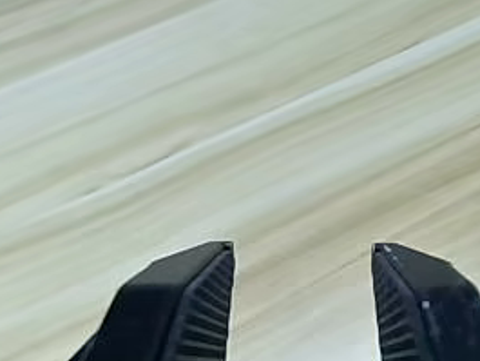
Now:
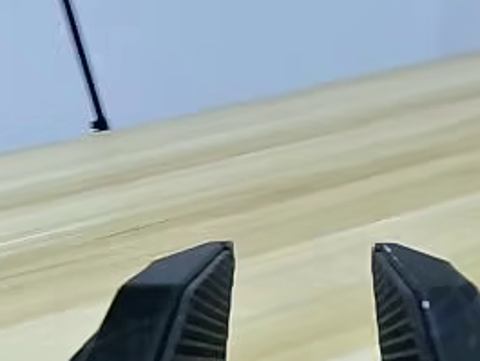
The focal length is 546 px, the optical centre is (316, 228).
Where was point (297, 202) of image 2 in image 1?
out of view
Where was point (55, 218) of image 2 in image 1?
out of view
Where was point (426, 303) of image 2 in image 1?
on the gripper
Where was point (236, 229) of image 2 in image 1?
out of view
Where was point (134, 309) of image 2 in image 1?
on the gripper
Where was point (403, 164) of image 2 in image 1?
out of view
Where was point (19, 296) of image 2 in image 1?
out of view
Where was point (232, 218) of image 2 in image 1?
out of view
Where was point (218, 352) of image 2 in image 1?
on the gripper
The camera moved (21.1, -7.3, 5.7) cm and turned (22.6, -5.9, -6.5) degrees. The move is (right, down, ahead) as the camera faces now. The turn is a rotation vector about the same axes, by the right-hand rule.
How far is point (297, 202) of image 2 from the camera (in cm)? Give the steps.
Match in image 1: out of view, so can't triangulate
Depth by eye ≈ 45.4 cm
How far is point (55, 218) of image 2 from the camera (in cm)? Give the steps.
Match in image 1: out of view, so can't triangulate
Depth by eye ≈ 48.5 cm
